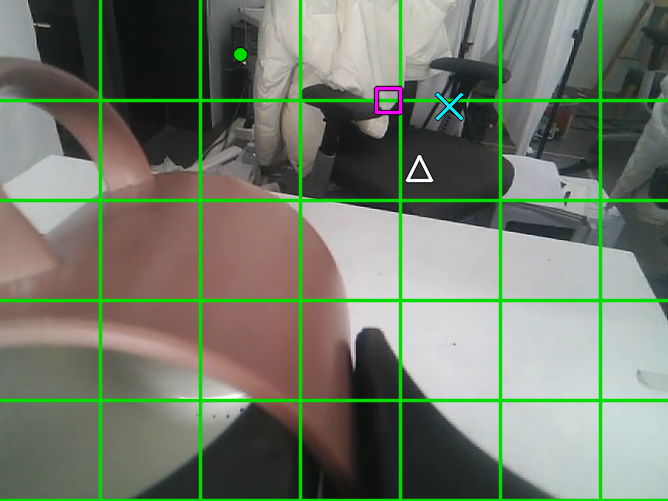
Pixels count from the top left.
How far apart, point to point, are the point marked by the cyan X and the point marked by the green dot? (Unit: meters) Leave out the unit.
0.95
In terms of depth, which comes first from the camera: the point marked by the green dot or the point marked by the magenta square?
point marked by the magenta square
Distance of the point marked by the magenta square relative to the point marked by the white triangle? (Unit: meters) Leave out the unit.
0.23
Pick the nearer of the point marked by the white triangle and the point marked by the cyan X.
point marked by the white triangle
